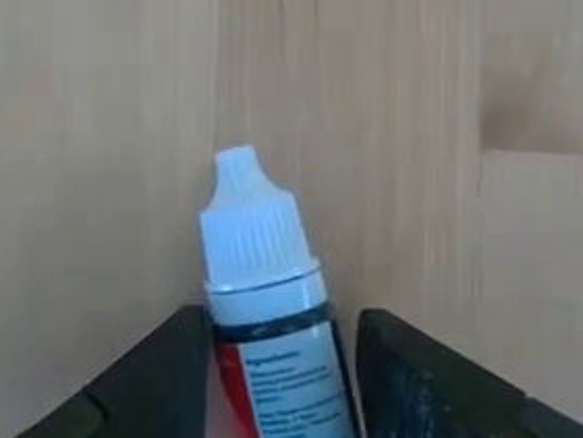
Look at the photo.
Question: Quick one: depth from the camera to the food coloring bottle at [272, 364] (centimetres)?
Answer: about 9 centimetres

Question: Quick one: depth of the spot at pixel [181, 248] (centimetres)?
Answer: about 11 centimetres

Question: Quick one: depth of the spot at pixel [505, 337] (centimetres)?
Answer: about 12 centimetres

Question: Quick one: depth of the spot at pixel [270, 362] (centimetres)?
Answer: about 9 centimetres

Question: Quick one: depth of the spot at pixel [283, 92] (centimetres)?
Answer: about 11 centimetres

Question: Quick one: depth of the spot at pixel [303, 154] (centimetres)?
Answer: about 11 centimetres

